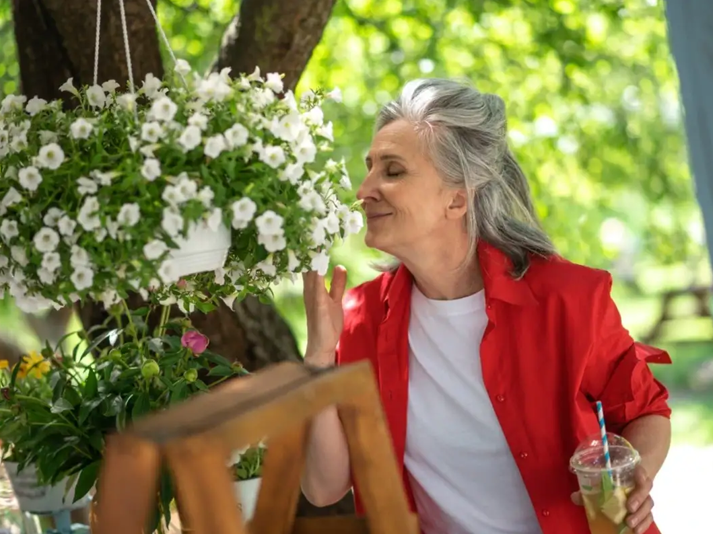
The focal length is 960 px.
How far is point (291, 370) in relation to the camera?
104 cm

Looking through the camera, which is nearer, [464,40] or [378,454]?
[378,454]

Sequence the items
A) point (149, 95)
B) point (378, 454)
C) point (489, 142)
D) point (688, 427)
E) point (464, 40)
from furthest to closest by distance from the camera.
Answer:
point (688, 427) > point (464, 40) > point (489, 142) > point (149, 95) > point (378, 454)

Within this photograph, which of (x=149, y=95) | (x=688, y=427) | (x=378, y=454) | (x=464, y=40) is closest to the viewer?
(x=378, y=454)

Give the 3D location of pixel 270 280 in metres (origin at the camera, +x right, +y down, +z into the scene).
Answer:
(-0.13, 0.02, 1.45)

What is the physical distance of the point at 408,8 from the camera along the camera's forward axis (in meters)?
4.00

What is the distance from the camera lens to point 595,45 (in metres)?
3.84

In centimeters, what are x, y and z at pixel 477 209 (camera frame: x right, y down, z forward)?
(24, -12, 194)

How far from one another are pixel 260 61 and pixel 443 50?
5.64ft

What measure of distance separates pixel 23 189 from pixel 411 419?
3.05 feet

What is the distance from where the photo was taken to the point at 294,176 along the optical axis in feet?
4.09

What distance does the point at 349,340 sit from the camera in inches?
78.2

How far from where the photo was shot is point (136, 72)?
2.13 m

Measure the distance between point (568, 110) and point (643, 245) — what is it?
10.1 feet

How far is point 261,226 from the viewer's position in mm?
1219

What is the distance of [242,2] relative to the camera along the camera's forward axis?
7.91ft

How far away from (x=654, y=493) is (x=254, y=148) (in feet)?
15.8

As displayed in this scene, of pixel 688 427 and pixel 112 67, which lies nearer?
pixel 112 67

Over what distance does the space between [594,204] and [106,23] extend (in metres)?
3.06

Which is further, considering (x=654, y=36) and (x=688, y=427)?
(x=688, y=427)

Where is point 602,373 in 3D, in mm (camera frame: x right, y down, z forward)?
(466, 202, 1820)

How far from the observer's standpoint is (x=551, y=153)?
162 inches

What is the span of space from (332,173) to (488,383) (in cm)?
63
